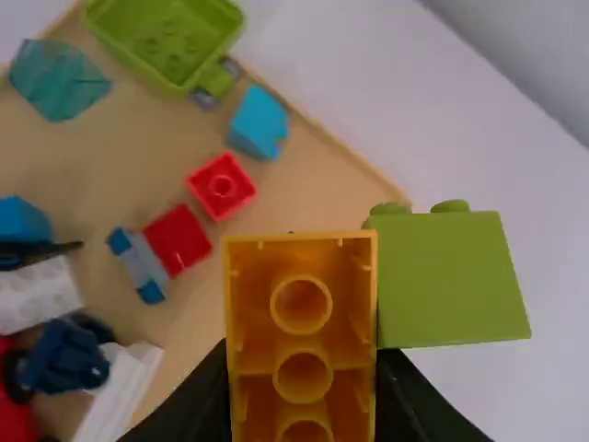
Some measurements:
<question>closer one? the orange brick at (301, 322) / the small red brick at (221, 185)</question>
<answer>the orange brick</answer>
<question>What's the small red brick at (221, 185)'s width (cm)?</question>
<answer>3.2 centimeters</answer>
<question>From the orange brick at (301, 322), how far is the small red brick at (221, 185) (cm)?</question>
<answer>15.5 centimeters</answer>
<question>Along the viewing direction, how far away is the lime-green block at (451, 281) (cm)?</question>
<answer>7.9 centimeters</answer>
